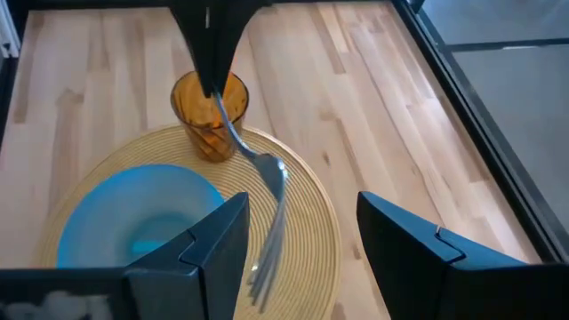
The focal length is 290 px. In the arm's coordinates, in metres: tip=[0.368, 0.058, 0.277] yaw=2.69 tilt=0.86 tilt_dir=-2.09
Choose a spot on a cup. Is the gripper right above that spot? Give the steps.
Cup: pixel (198, 115)
Spot straight below the gripper: (274, 281)
Offset right in the image ≈ -0.105 m
Offset up in the image ≈ 0.192 m
Image right, in the arm's axes = (cos(yaw), sin(yaw)) = (cos(2.69), sin(2.69)) = (-0.900, 0.436)
Image up, in the arm's axes = (-sin(yaw), cos(yaw)) = (-0.436, -0.900)
Move = offset right × image right + offset up × image up = -0.105 × (-0.900, 0.436) + 0.192 × (-0.436, -0.900) = (0.011, -0.219) m
Goal = tip + move = (0.368, 0.058) + (0.011, -0.219) = (0.379, -0.161) m
Distance to move = √(0.011² + (-0.219)²) = 0.219 m
Lined up (within 0.02 m)? 0.219 ≥ 0.02, so no
